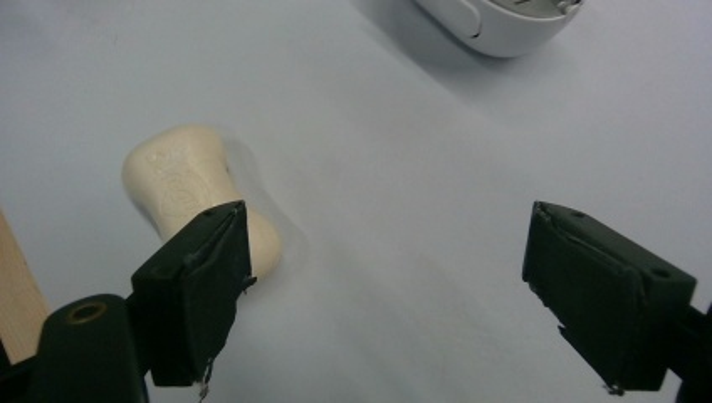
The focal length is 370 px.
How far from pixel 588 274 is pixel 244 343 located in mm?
150

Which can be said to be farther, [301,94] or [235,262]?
[301,94]

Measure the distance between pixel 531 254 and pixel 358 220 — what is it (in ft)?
0.376

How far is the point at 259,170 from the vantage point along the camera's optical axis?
0.207 metres

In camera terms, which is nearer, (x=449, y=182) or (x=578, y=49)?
(x=449, y=182)

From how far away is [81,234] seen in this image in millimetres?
188

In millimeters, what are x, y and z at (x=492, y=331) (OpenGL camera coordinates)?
(67, -64, -178)

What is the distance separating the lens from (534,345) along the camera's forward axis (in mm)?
176

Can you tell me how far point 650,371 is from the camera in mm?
65

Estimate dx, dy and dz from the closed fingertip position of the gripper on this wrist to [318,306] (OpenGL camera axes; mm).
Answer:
(-27, -45, -68)

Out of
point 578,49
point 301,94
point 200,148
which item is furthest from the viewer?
point 578,49

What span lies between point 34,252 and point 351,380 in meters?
0.171

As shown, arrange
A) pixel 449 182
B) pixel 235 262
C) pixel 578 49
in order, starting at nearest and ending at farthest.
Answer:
1. pixel 235 262
2. pixel 449 182
3. pixel 578 49

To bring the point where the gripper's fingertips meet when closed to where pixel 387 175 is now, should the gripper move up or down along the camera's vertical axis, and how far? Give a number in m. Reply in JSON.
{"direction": "up", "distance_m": 0.021}

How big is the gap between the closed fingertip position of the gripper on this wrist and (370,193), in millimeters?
92

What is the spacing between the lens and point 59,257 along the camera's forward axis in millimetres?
183

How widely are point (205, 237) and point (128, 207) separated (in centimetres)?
15.1

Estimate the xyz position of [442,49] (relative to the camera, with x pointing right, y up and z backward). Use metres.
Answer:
(0.059, 0.103, -0.246)

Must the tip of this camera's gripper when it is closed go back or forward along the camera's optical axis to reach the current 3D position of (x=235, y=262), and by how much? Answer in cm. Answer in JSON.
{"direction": "back", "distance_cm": 2.6}

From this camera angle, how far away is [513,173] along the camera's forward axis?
0.695 feet

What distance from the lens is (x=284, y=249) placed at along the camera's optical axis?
0.624 ft

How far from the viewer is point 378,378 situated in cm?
16.8

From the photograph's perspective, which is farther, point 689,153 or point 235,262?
point 689,153

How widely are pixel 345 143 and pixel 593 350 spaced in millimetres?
166

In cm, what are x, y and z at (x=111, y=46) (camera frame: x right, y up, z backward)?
(-15.9, 10.1, -23.7)

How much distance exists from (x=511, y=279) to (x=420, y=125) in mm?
102

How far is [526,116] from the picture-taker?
0.228m
